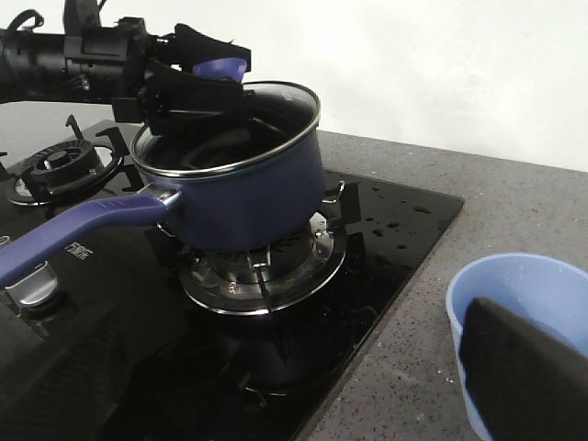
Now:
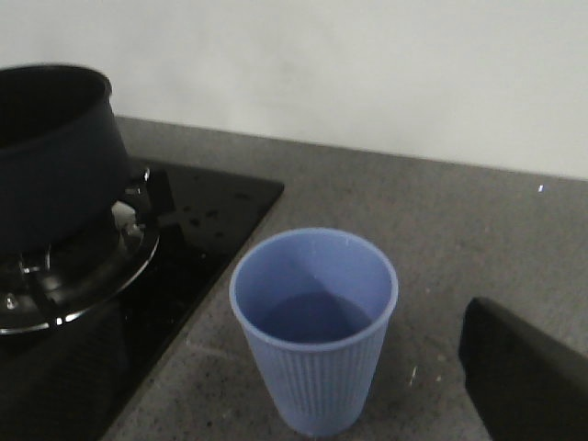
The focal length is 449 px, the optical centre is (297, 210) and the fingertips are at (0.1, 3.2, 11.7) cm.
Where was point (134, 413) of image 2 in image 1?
[337, 401]
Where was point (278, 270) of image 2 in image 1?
[485, 289]
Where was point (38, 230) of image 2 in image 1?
[265, 232]
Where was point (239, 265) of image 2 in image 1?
[453, 281]
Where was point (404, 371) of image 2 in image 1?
out of view
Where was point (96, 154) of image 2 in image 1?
[308, 170]
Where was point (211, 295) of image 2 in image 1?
[397, 304]
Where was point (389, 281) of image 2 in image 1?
out of view
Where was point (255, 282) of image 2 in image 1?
[464, 298]
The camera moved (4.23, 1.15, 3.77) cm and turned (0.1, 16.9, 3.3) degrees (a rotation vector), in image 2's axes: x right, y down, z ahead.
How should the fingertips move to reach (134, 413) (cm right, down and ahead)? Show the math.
In image 1: (337, 401)
Lens distortion: small
Corrected for the turn = (337, 401) rotated by (-0.1, -16.9, -3.3) degrees = (214, 406)
Parallax in x = 214 − 134 = 80 px
Pixels from centre = 214 − 297 = -83 px
Depth = (focal length × move right − pixels from centre × move ahead) / parallax = (449 × 4.23 − (-83) × 3.77) / 80 = (1899.27 − (-312.91)) / 80 = 2212.18 / 80 = 27.7 cm
Right of the camera ≈ -9.9 cm
Down from the camera ≈ 12.3 cm
Offset = (right, down, depth) − fingertips = (-9.9, 12.3, 27.7) − (0.1, 3.2, 11.7) = (-10.0, 9.1, 16.0) cm
If I closed now, would that point be between the fingertips? no
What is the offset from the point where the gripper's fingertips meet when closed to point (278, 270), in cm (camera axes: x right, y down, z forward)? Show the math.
In image 1: (485, 289)
Lens distortion: small
Corrected for the turn = (485, 289) rotated by (-0.1, -16.9, -3.3) degrees = (347, 277)
Parallax in x = 347 − 278 = 69 px
Pixels from centre = 347 − 297 = 50 px
Depth = (focal length × move right − pixels from centre × move ahead) / parallax = (449 × 4.23 − 50 × 3.77) / 69 = (1899.27 − 188.5) / 69 = 1710.77 / 69 = 24.8 cm
Right of the camera = (x − centre x) × depth / focal length = (278 − 297) × 24.8 / 449 = -1.0 cm
Down from the camera = (y − centre y) × depth / focal length = (270 − 210) × 24.8 / 449 = 3.3 cm
Offset = (right, down, depth) − fingertips = (-1.0, 3.3, 24.8) − (0.1, 3.2, 11.7) = (-1.1, 0.1, 13.1) cm
If I closed now, would that point be between the fingertips? no
